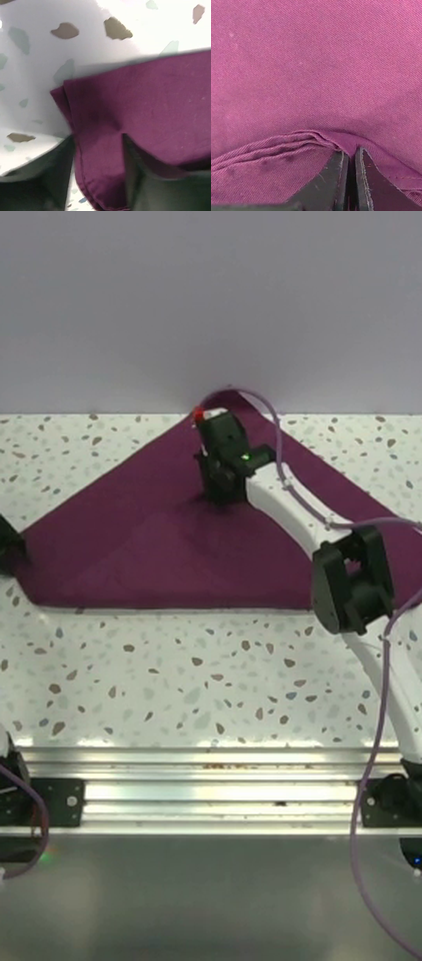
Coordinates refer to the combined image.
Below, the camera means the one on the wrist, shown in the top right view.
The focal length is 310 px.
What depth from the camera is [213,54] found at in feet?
0.509

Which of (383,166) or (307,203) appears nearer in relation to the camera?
(307,203)

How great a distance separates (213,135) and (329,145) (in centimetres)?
6.0

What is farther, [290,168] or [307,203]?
[290,168]

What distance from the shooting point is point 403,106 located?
14.6cm

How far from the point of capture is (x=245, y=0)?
0.150 metres

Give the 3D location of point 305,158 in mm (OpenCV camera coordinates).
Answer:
(-5, 27, 153)

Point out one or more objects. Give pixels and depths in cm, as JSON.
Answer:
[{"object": "cloth", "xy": [334, 29], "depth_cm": 14.6}]

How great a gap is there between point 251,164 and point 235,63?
0.165 feet

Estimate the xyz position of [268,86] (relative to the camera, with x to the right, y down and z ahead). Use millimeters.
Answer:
(-23, -9, 153)

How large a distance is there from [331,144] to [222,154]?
2.28 inches

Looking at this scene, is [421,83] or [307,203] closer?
[307,203]

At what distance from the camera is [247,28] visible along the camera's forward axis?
0.497 ft

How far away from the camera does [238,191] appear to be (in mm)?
159

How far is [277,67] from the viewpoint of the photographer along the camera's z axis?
5.98 inches

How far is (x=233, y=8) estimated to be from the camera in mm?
151

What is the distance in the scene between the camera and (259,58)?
15.2 centimetres

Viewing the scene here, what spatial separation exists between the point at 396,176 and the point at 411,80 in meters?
0.047
